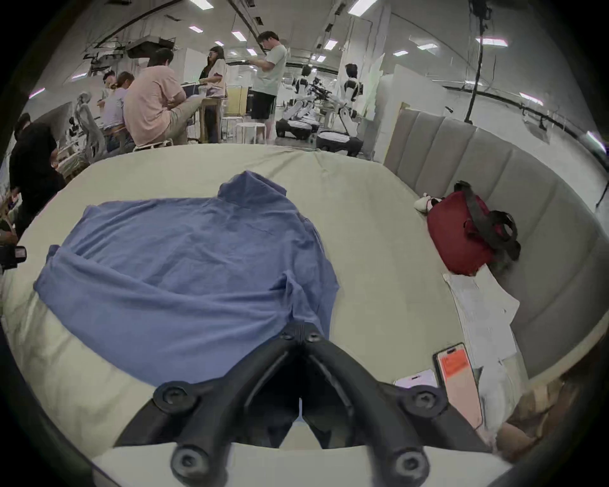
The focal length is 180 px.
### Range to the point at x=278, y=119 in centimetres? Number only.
304

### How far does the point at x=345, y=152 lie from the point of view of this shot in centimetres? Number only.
246

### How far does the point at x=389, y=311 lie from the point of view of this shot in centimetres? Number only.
24

